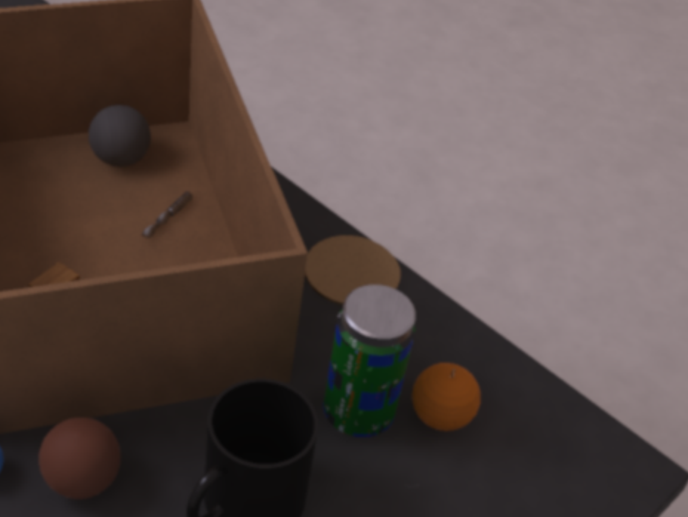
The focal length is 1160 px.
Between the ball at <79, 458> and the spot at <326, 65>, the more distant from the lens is the spot at <326, 65>.
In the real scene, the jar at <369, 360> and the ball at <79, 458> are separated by 25 cm, point to point.
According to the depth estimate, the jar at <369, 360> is 97 cm from the camera.
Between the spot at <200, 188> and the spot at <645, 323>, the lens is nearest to the spot at <200, 188>.
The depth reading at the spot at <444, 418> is 103 cm.
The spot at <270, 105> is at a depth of 247 cm.
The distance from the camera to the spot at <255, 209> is 109 cm.
